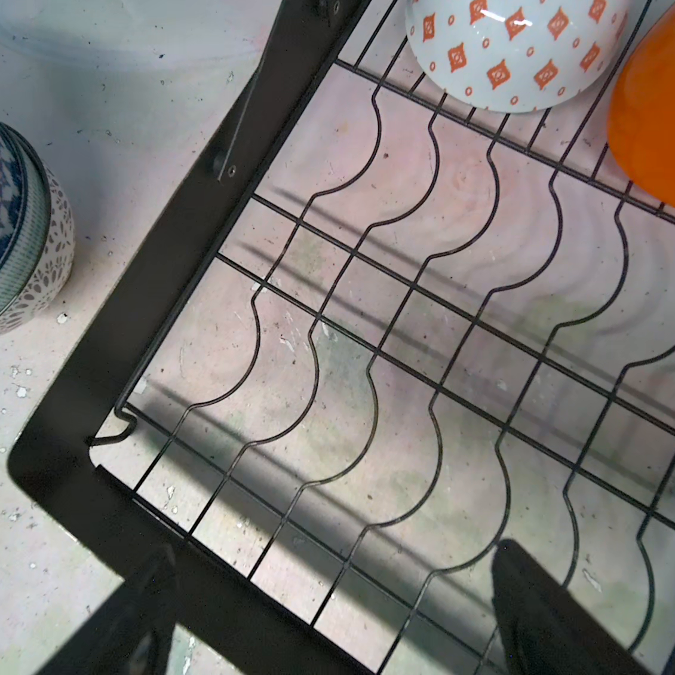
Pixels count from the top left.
> Which way, and how far, should the hand shift sideways to be centered on the dish rack at x=421, y=347 (mm)?
53 to the right
> How much farther forward along the gripper's axis is the dish rack at x=421, y=347 than the fingertips (mm)?
132
